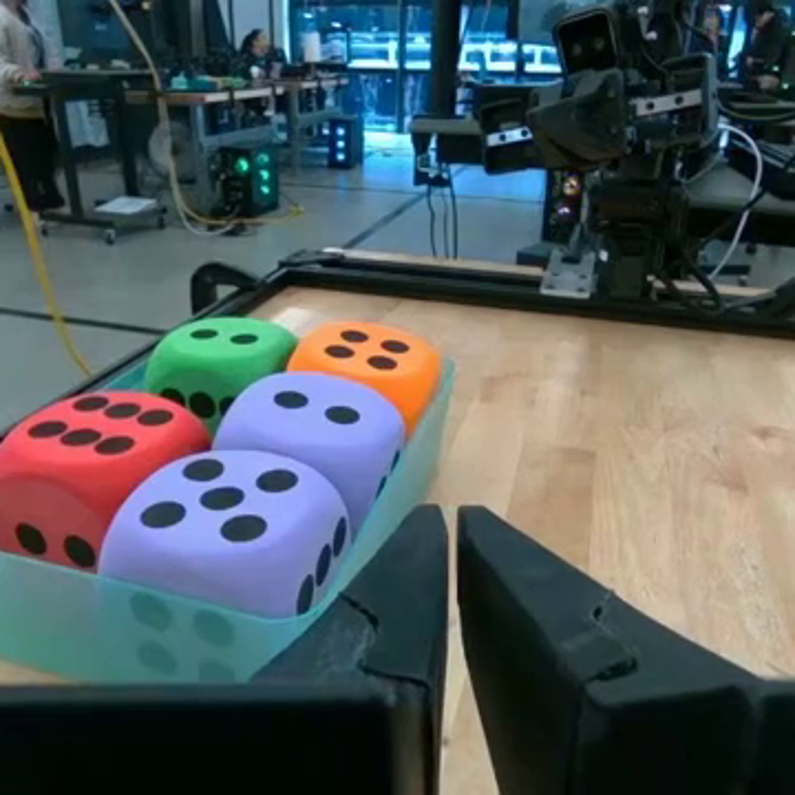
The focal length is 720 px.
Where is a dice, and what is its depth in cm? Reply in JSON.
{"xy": [230, 531], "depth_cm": 26.5}
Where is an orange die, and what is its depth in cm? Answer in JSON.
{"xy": [372, 354], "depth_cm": 40.7}
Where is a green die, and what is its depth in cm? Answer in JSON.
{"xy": [215, 354], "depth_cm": 40.1}
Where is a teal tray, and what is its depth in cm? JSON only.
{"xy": [78, 626], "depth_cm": 27.6}
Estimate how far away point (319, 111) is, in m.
5.239
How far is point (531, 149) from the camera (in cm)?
57.3
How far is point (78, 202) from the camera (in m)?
4.225
